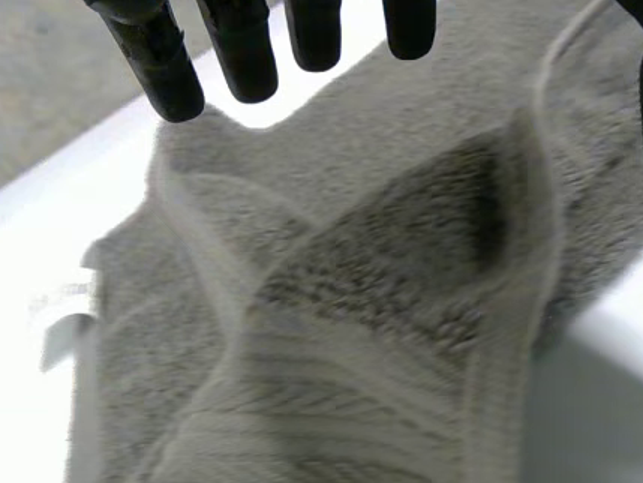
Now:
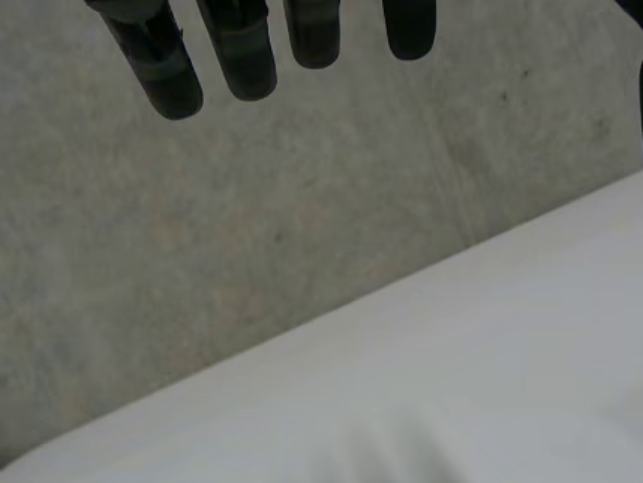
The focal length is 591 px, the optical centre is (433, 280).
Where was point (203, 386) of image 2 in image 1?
[9, 197]
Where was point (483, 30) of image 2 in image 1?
out of view
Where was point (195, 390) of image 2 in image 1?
[3, 202]
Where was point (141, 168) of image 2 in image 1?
out of view
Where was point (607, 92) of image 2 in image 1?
out of view
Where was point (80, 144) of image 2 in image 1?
out of view
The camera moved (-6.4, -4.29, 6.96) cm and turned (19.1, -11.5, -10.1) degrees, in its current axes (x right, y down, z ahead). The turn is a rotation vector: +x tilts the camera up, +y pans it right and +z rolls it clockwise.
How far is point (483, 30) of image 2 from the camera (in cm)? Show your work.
Match in image 1: out of view, so can't triangulate
Estimated depth ≈ 67.6 cm
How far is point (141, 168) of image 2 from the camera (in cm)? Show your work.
Match in image 1: out of view, so can't triangulate
Estimated depth ≈ 59.4 cm
